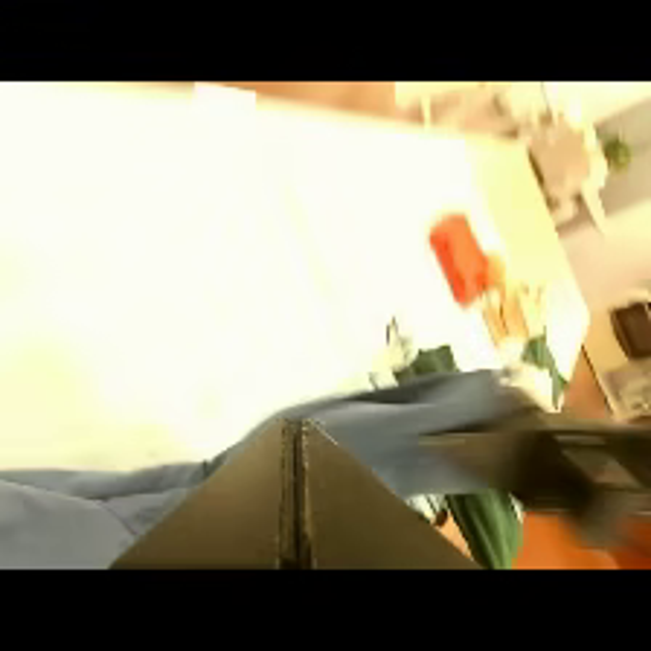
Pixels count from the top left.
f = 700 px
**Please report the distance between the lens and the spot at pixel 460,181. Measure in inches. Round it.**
Looks like 68 inches.

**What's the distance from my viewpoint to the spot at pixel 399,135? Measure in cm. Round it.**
I'd say 144 centimeters.

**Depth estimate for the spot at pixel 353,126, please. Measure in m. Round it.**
1.23 meters from the camera.

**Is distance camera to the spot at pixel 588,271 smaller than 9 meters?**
yes

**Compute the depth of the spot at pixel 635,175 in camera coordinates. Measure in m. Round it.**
I'd estimate 4.65 meters.

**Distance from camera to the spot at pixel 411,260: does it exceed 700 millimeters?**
yes

